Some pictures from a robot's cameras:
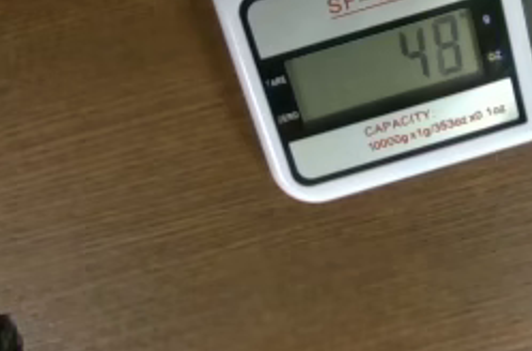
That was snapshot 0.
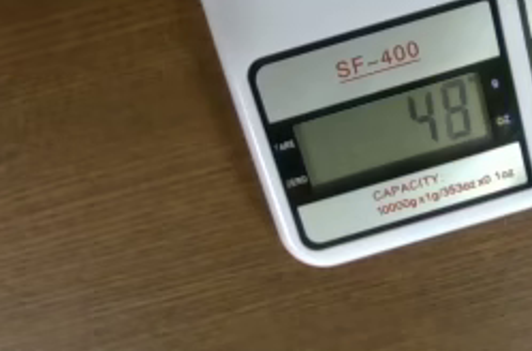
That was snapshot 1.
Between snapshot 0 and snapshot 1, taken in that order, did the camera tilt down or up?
up
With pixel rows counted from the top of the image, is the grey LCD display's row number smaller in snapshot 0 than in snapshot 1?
yes
